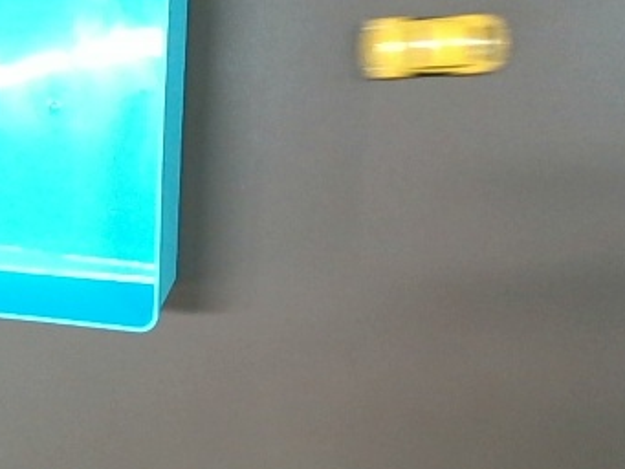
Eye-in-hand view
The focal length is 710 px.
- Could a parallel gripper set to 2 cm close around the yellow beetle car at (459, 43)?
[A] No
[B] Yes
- [A] No
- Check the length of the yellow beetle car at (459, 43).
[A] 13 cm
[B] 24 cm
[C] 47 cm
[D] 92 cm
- [A] 13 cm
